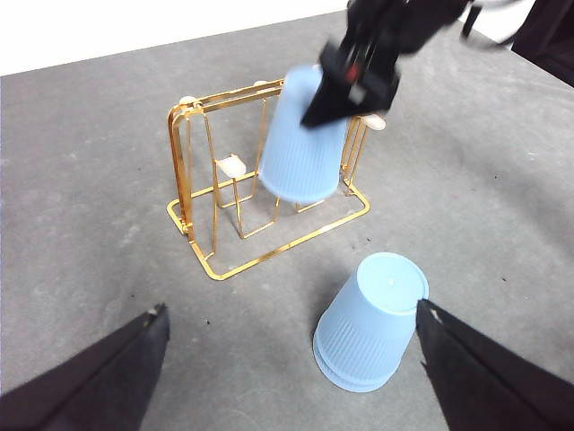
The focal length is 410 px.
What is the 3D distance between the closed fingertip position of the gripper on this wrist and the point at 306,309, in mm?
314

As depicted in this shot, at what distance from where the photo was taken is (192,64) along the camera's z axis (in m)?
0.701

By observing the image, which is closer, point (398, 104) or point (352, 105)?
point (352, 105)

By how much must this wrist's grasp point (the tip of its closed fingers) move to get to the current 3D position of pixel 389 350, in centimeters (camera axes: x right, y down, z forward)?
(7.7, 8.0, 21.0)

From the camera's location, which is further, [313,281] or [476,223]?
[476,223]

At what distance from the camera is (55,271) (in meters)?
0.424

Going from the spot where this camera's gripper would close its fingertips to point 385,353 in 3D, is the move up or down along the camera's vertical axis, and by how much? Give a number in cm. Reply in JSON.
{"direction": "down", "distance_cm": 8.2}

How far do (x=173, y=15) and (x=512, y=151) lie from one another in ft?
2.003

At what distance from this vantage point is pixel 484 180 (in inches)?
23.48

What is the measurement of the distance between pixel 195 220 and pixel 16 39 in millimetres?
410

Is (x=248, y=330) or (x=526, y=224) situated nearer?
(x=248, y=330)

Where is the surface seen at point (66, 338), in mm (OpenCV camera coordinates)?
(-211, 113, 381)

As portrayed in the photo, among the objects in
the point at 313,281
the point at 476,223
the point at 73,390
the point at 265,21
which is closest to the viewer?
the point at 73,390

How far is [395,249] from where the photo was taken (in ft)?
1.626

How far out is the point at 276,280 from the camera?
1.467 ft

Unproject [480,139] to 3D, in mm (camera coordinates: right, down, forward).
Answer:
(300, -123, 659)

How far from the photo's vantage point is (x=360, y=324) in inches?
12.45

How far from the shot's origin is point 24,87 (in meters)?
0.608

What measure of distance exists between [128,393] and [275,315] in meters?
0.329

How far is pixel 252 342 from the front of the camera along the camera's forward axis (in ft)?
1.311

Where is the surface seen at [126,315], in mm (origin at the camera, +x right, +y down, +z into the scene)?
(-164, 98, 402)

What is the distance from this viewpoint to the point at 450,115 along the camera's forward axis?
0.694 metres

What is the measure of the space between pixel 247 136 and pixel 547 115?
0.538 metres

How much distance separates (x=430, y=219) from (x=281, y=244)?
0.664 ft

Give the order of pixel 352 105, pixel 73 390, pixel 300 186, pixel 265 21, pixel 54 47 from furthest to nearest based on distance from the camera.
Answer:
1. pixel 265 21
2. pixel 54 47
3. pixel 300 186
4. pixel 352 105
5. pixel 73 390

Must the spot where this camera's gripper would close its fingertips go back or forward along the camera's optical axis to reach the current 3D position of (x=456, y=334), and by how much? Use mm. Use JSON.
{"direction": "back", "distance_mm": 26}

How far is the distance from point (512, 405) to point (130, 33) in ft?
2.534
